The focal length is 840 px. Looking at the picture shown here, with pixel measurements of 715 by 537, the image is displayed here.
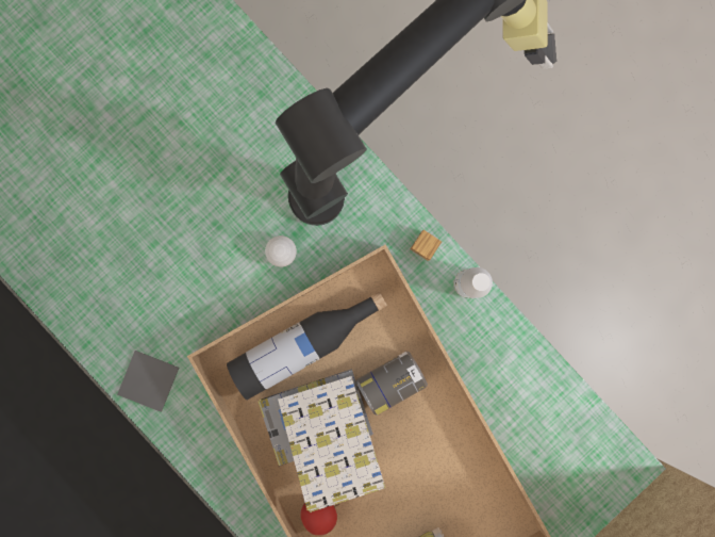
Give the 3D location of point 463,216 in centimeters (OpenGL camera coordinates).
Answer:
(30.6, 14.9, -242.4)

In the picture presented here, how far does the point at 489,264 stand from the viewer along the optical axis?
242.2 cm

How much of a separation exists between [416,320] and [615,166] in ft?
3.83

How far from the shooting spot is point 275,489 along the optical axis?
5.022 feet

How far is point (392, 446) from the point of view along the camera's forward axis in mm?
1539

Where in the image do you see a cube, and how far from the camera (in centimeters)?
(426,245), 151.6 centimeters

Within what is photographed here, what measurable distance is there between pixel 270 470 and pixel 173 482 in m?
0.87

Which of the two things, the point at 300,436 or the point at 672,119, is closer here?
the point at 300,436

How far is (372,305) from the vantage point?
1.49 metres

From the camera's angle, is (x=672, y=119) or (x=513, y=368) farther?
(x=672, y=119)

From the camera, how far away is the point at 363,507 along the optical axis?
1.53 m

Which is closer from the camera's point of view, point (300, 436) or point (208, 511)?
point (300, 436)

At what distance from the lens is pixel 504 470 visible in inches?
60.72

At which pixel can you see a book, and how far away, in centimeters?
(331, 444), 144.4 centimeters

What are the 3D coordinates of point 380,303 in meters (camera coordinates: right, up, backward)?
(0.041, -0.062, -1.495)

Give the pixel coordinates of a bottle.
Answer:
(298, 346)

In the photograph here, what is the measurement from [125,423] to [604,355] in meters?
1.38

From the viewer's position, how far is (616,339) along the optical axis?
242.3 centimetres

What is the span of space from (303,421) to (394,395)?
165 mm

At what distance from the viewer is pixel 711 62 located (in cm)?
245.8
